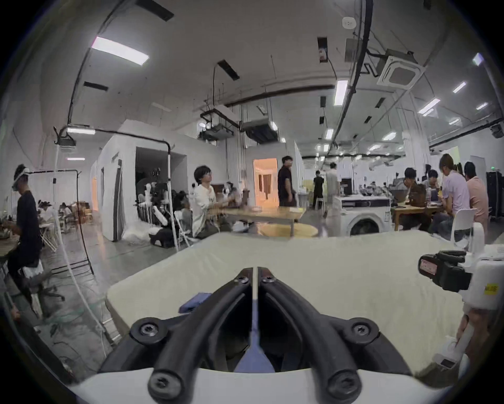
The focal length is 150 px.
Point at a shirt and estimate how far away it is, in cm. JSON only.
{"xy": [205, 197], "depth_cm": 166.2}
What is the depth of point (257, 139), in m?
5.851
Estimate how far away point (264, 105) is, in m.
6.201
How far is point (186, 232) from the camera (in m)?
1.889
